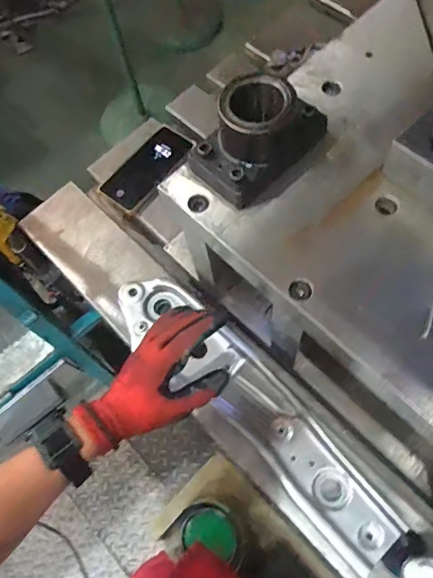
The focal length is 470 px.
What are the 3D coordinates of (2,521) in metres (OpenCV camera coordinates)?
(-0.185, 0.200, 0.405)

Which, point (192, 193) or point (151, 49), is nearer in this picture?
point (192, 193)

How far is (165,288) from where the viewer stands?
2.069ft

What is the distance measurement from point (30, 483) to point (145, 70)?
2345 millimetres

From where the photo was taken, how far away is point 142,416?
0.440 meters

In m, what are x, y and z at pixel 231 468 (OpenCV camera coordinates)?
(0.020, 0.228, 0.598)

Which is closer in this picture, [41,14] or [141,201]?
[141,201]

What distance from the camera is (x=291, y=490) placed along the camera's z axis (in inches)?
21.03

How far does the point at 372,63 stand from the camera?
511mm

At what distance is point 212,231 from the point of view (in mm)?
454

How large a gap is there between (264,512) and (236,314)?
24.2 centimetres

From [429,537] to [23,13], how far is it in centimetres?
238.3

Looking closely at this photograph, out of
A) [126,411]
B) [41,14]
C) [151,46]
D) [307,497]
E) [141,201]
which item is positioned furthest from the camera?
[151,46]

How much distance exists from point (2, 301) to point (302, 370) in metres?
0.722

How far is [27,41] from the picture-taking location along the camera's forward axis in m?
2.148

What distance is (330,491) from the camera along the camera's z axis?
526 mm

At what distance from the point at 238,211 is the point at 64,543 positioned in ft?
1.870

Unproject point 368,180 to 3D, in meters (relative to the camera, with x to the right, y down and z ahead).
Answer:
(0.147, -0.105, 0.453)

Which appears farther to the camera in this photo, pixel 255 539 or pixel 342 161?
pixel 255 539

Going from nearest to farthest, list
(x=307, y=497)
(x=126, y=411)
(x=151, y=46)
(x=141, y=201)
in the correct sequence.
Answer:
(x=126, y=411) → (x=307, y=497) → (x=141, y=201) → (x=151, y=46)

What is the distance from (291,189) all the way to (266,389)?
247 mm

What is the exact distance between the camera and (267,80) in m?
0.412

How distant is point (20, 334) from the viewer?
1049 mm
